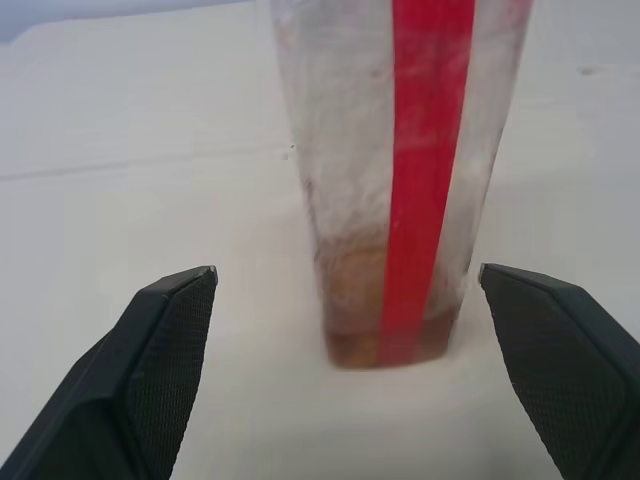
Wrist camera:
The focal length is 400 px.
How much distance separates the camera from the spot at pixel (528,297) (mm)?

It's 81 millimetres away.

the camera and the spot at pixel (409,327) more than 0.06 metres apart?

yes

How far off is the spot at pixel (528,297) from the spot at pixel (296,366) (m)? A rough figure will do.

About 0.08 metres.

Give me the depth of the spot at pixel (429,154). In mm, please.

Approximately 90 millimetres.

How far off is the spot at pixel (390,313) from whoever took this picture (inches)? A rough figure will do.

5 inches, roughly.

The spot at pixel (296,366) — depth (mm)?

Around 136 millimetres.

